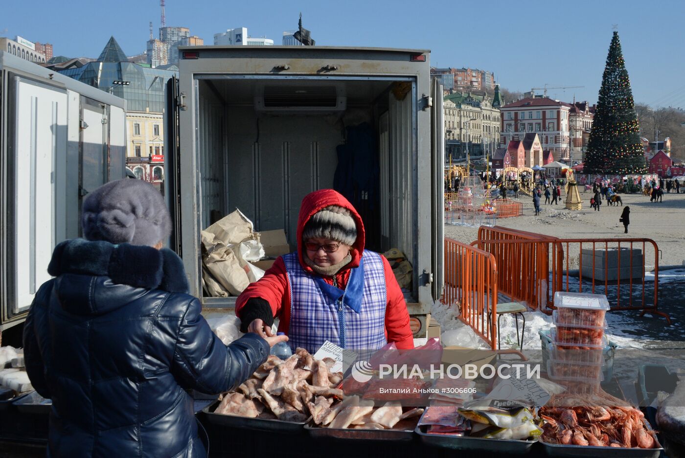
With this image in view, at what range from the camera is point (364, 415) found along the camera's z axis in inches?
114

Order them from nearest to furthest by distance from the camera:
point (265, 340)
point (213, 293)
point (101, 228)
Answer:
point (101, 228) < point (265, 340) < point (213, 293)

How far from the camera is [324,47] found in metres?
5.37

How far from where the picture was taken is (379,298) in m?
3.43

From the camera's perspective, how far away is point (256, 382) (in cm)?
312

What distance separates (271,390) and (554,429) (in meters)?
1.34

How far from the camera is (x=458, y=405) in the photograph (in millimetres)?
2908

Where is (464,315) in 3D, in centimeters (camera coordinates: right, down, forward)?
(160, 114, 810)

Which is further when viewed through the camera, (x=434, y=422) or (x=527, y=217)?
(x=527, y=217)

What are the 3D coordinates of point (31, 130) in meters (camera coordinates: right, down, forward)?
(-2.71, -0.85, 5.39)

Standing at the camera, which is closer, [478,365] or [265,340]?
[265,340]

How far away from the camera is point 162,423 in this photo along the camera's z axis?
217 cm

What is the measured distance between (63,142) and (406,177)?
11.3ft

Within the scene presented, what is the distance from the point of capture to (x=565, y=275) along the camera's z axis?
40.1 ft

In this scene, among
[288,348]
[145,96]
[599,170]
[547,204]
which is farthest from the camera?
[145,96]

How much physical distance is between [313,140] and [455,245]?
261 centimetres

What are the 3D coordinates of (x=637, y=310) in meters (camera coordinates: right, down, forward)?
(4.50, 1.24, 9.45)

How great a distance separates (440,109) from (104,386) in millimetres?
4210

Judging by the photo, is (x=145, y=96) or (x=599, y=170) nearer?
(x=599, y=170)

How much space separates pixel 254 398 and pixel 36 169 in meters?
3.60

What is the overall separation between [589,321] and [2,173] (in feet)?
15.1

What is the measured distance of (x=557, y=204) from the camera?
41.5 m

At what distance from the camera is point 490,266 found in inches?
288
